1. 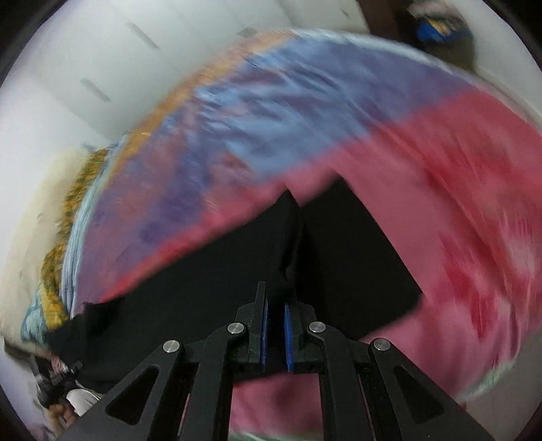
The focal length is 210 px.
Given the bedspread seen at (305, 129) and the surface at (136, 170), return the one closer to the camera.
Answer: bedspread seen at (305, 129)
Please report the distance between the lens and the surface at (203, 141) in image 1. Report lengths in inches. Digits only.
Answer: 12.3
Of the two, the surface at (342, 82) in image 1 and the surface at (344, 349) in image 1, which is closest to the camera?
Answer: surface at (344, 349) in image 1
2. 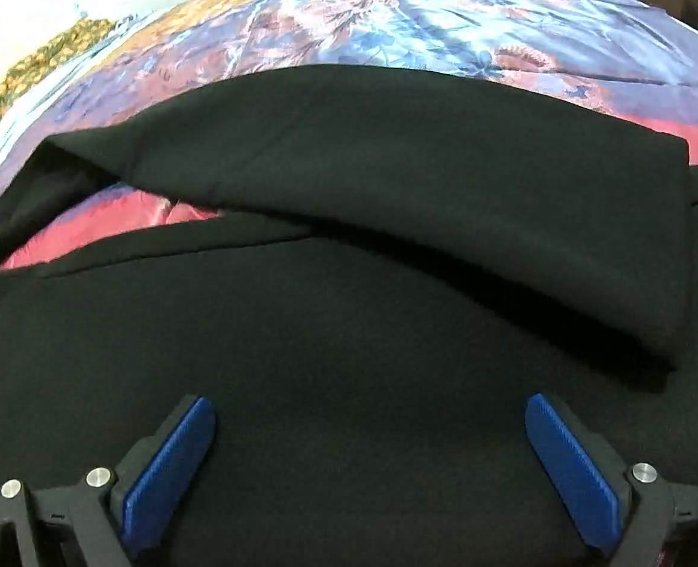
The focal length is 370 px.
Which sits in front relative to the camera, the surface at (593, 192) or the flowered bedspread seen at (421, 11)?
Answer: surface at (593, 192)
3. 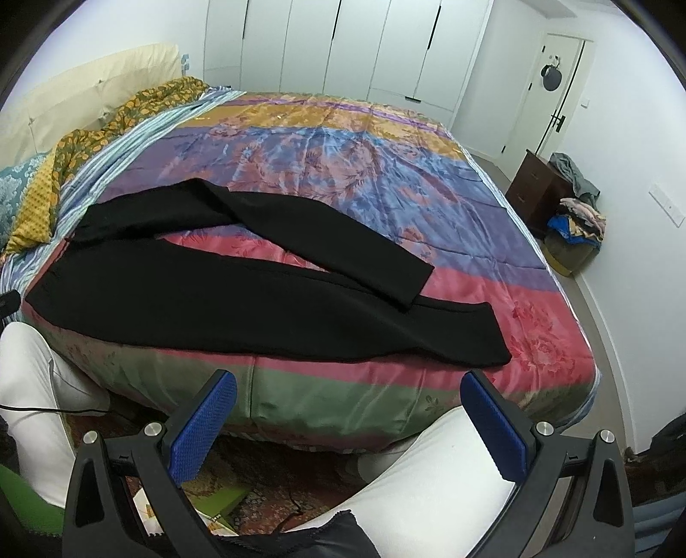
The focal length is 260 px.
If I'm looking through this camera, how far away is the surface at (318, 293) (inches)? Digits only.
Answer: 14.2
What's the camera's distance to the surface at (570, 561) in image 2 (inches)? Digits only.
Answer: 2.3
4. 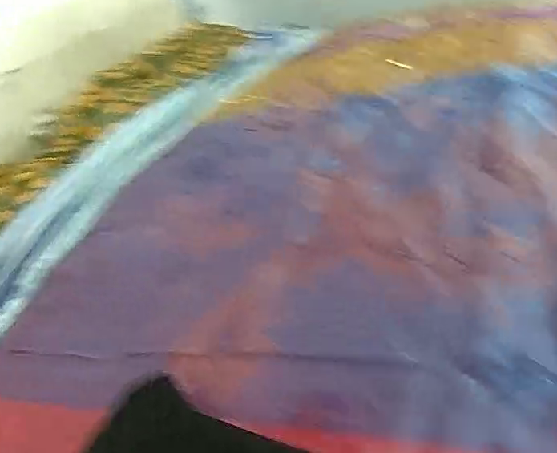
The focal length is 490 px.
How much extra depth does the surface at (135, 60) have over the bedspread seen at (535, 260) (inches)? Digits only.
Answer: 38.5
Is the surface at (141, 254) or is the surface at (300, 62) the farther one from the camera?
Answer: surface at (300, 62)
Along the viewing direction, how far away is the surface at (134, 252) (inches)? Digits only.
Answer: 24.6
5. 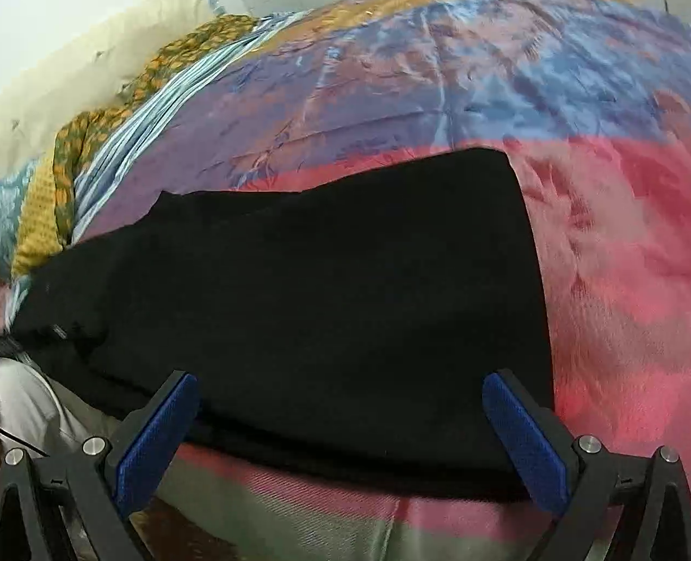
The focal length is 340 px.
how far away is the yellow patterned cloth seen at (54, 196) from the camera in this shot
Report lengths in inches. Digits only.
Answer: 19.1
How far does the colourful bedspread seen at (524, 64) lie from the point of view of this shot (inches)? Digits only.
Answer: 10.1
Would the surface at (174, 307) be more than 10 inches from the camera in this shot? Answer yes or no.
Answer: No.
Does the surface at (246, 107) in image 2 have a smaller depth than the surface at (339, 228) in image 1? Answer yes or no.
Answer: No.
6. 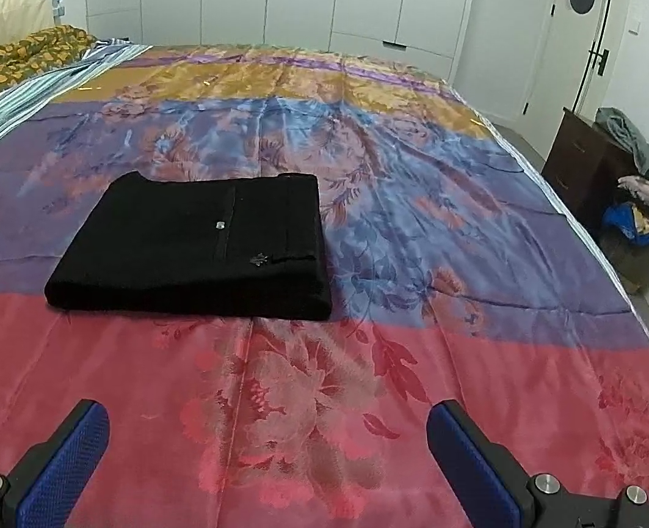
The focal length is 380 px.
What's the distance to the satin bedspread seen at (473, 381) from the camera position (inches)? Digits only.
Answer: 13.3
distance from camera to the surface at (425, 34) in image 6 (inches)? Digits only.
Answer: 72.3
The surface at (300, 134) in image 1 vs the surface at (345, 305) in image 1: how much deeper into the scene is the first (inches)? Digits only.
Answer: 3.3
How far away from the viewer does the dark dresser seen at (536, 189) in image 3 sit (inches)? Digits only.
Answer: 51.8
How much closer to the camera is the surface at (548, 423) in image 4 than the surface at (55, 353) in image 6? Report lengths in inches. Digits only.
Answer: 2.5
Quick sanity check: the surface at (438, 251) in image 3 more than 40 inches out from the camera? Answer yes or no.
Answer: No.
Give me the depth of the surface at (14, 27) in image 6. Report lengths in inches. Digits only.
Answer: 33.4
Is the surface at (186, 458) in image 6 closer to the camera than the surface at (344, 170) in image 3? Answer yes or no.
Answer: Yes.
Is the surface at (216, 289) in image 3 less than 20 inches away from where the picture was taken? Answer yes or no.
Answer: Yes.
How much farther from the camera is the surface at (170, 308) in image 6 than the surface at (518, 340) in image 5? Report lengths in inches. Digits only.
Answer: 9.0
